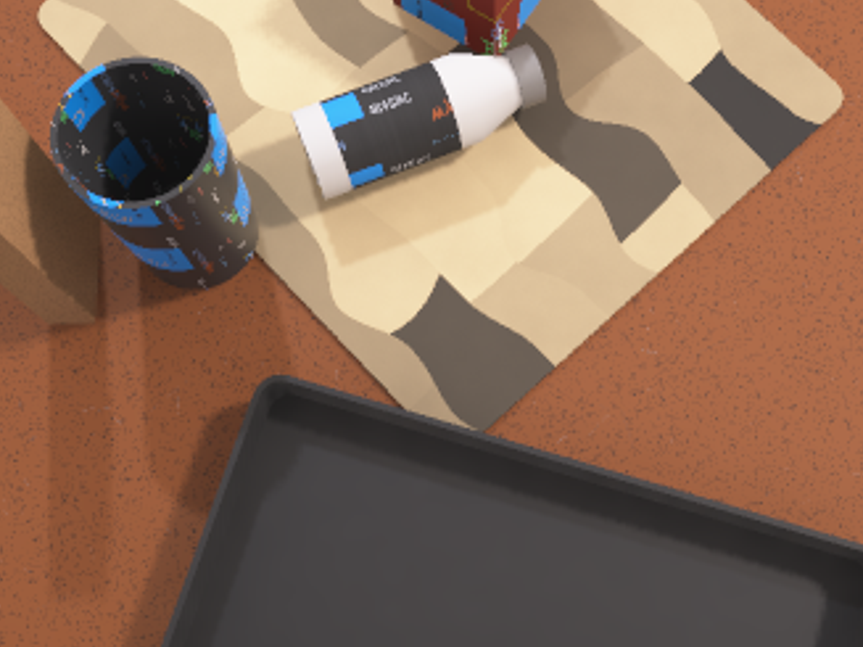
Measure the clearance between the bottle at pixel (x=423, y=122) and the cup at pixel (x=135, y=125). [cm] 3 centimetres
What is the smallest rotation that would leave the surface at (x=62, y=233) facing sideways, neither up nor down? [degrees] 0°
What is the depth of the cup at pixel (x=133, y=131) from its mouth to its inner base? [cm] 10 centimetres
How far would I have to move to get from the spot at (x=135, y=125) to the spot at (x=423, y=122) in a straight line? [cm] 14 centimetres
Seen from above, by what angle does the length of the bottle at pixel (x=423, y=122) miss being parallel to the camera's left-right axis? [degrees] 22°
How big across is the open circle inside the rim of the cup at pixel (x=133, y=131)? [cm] 7 centimetres
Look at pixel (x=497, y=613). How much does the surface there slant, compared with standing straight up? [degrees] 90°
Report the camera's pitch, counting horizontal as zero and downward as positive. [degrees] 71°
